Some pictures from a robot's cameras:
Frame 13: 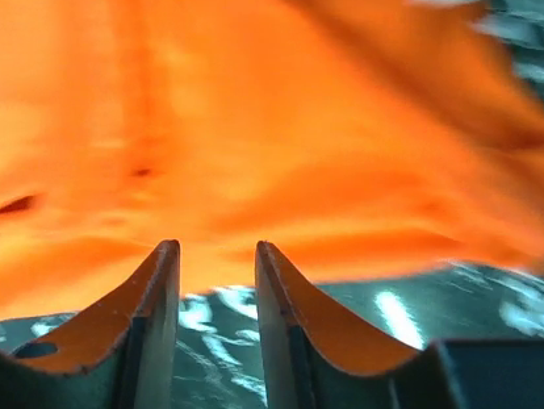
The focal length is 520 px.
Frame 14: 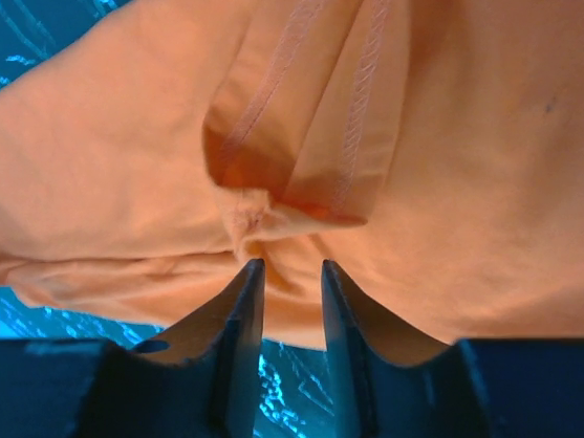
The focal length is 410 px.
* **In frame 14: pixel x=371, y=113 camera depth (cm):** 13.2
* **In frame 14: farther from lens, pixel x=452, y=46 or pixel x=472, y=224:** pixel x=472, y=224
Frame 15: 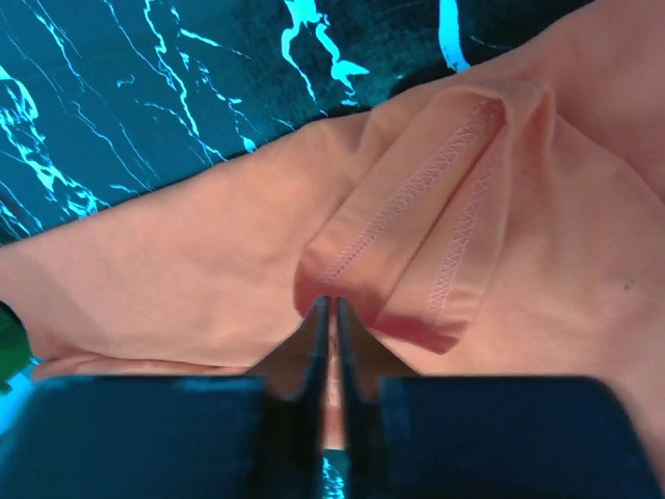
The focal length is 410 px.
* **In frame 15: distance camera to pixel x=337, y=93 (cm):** 14.5
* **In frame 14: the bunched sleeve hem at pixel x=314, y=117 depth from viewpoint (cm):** 14.7
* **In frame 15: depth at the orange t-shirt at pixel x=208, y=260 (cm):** 22.9
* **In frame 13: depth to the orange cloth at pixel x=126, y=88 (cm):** 21.0
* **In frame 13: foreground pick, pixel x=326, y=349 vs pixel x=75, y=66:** pixel x=326, y=349
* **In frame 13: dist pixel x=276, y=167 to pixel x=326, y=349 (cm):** 13.8
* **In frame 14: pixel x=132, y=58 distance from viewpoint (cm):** 17.4
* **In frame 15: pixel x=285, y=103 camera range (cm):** 15.7
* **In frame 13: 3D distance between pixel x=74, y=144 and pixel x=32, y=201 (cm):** 5.1
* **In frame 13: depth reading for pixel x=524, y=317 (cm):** 25.2
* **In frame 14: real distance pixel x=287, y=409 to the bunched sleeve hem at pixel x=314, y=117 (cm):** 32.5
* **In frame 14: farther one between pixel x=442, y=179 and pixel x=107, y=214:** pixel x=107, y=214
